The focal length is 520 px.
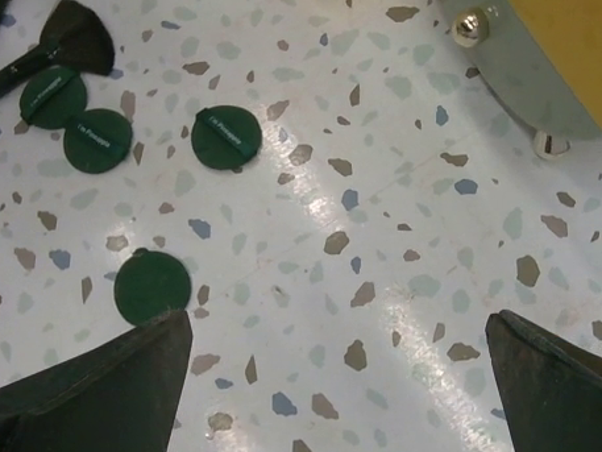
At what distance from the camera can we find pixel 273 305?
1.150ft

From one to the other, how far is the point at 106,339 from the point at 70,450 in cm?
29.1

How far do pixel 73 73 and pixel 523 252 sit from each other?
0.358 meters

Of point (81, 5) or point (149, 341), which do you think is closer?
point (149, 341)

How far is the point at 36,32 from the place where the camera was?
1.451ft

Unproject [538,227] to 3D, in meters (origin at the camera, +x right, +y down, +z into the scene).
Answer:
(0.162, 0.001, 0.342)

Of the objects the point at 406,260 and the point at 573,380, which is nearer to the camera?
the point at 573,380

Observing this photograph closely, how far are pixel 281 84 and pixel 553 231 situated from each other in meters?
0.224

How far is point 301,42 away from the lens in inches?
16.07

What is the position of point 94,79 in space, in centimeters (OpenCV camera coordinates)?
(-16.0, -11.3, 42.2)

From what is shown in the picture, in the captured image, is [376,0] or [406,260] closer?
[406,260]

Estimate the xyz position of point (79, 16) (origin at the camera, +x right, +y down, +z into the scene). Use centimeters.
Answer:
(-17.1, -16.2, 42.5)

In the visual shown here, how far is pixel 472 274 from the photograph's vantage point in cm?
33.9

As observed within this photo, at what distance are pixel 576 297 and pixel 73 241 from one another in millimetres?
351

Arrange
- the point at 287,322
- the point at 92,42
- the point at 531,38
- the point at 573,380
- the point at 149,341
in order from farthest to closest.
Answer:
the point at 92,42 → the point at 287,322 → the point at 531,38 → the point at 149,341 → the point at 573,380

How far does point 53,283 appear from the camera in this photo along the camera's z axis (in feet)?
1.233

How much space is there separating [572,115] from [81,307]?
0.336 m

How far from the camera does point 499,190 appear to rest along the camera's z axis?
35.3cm

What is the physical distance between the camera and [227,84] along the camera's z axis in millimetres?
405

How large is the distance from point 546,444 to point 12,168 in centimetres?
41.6

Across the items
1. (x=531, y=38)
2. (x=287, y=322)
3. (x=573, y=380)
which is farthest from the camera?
(x=287, y=322)

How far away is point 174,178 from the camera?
0.388 metres

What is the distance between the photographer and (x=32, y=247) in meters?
0.386
